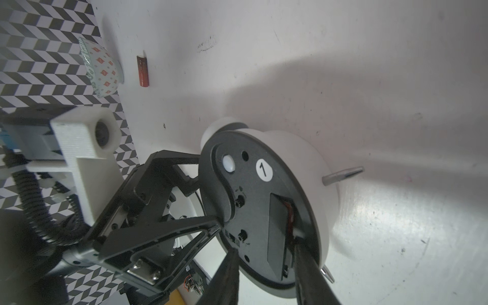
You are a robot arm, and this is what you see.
To bring the tool in line with the reddish battery at pixel <290, 215>, nudge it right.
The gripper's vertical error to the reddish battery at pixel <290, 215>, expressed in its own frame, is 2.1 cm up.
In this image, the depth of the reddish battery at pixel <290, 215> is roughly 9.3 cm.
